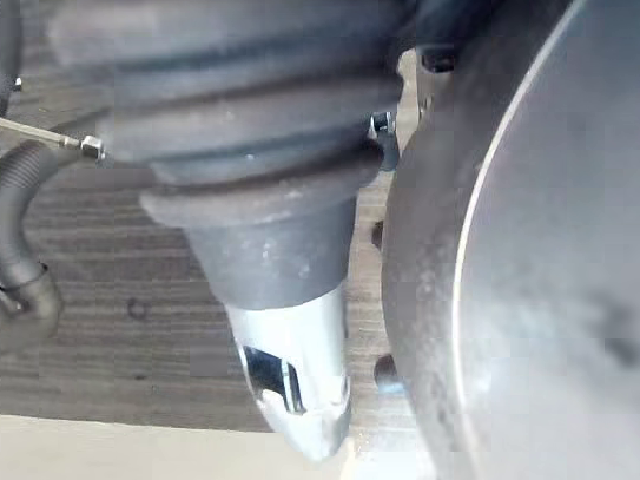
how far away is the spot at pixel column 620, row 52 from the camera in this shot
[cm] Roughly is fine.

Approximately 4 centimeters

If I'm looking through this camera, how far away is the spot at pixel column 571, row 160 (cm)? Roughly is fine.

Approximately 5 centimeters

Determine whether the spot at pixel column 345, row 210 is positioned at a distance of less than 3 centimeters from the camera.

No

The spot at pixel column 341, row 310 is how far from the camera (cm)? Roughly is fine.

Approximately 6 centimeters

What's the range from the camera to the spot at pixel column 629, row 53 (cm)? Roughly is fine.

Approximately 4 centimeters

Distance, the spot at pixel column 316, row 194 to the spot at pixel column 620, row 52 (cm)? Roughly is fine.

Approximately 4 centimeters

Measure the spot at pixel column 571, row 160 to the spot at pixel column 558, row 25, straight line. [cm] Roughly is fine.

Approximately 2 centimeters

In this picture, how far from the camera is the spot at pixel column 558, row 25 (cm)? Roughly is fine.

Approximately 5 centimeters

